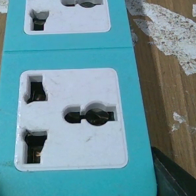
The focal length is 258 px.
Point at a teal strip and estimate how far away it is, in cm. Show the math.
Location: (72, 67)
Edges: (0, 73), (137, 73)
Size in the image = 137 - 0 = 137 px
True size ≈ 4.8 cm
Depth = focal length × true size / size in the image = 258 × 4.8 / 137 = 9.0 cm
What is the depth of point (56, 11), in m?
0.104
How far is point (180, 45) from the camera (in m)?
0.130
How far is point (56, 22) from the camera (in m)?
0.101
